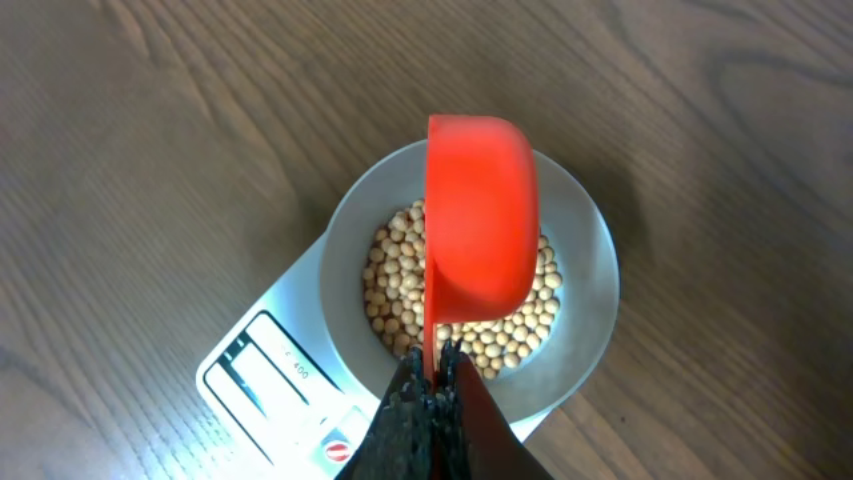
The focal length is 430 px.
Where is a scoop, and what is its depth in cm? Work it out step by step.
Pixel: (481, 195)
Endpoints: (427, 249), (536, 250)
Size in pixels = √((536 - 427)² + (250 - 249)²) = 109 px
True size ≈ 2.5 cm
Distance = focal length · true size / size in pixels = 430 · 2.5 / 109 = 9.9 cm
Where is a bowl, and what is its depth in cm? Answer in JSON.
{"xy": [531, 387], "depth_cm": 17.7}
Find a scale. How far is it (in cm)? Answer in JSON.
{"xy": [283, 392], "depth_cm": 23.3}
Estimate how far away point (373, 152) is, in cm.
27.6
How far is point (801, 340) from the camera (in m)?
0.234
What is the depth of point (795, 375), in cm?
23.1
